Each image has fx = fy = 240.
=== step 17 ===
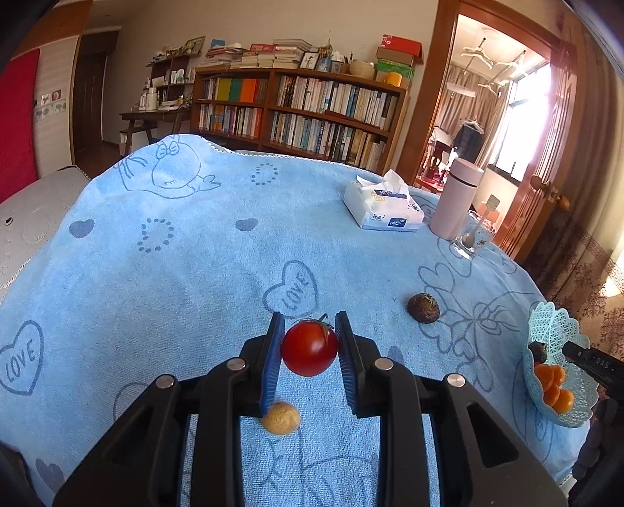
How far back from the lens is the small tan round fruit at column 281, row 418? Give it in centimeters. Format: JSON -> {"result_cm": 13.0}
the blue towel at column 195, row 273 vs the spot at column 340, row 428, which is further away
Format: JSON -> {"result": "blue towel at column 195, row 273"}
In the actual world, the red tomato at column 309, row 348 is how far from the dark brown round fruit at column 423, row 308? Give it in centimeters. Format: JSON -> {"result_cm": 19.2}
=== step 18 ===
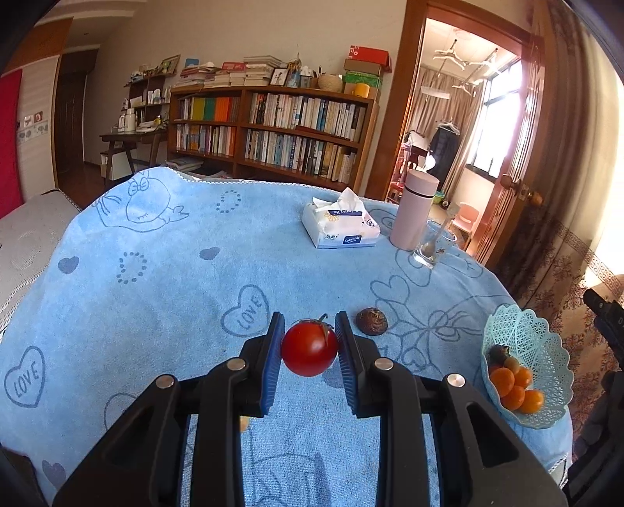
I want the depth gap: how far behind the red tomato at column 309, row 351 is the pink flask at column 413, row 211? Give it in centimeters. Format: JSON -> {"result_cm": 31.7}
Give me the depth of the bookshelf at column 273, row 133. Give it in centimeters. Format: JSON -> {"result_cm": 136.2}
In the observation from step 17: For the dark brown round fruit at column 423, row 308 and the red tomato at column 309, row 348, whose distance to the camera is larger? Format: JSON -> {"result": "dark brown round fruit"}
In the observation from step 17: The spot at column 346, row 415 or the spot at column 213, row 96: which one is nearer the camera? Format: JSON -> {"result": "spot at column 346, row 415"}
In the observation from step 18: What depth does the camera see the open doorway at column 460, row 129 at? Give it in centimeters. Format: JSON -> {"result_cm": 357.5}
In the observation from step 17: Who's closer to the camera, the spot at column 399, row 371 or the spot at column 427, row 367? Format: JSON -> {"result": "spot at column 399, row 371"}
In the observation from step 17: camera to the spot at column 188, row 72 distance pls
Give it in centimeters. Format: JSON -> {"result_cm": 156.7}
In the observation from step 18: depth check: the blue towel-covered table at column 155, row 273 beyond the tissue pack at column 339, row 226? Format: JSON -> {"result": false}
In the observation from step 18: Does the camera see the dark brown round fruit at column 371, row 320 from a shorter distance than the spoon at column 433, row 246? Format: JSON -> {"result": true}
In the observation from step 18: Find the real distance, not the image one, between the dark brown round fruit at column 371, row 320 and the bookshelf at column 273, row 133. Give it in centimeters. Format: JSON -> {"result_cm": 141.6}
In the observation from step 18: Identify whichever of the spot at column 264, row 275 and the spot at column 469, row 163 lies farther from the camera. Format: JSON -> {"result": "spot at column 469, row 163"}
